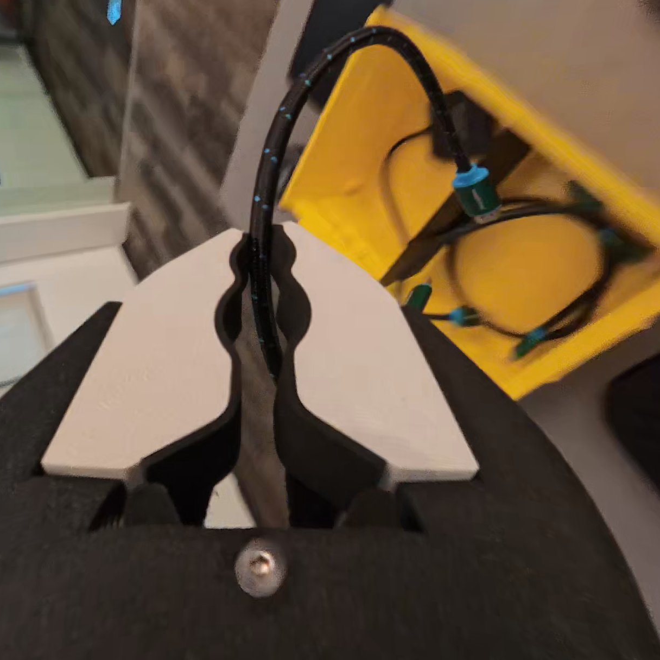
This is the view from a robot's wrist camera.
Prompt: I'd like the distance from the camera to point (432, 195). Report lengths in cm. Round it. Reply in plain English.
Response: Measured from the camera, point (432, 195) is 46 cm away.

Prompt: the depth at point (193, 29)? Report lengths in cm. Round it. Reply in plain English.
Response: The camera sees point (193, 29) at a depth of 186 cm.

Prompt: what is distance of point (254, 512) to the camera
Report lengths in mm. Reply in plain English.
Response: The camera sees point (254, 512) at a depth of 2693 mm.

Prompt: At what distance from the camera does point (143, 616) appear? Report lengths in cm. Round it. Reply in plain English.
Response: Relative to the camera, point (143, 616) sits at a depth of 5 cm.

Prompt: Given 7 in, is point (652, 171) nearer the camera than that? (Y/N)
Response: N

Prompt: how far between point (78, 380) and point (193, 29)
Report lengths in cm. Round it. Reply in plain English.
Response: A string stretched from point (78, 380) to point (193, 29) would measure 241 cm.

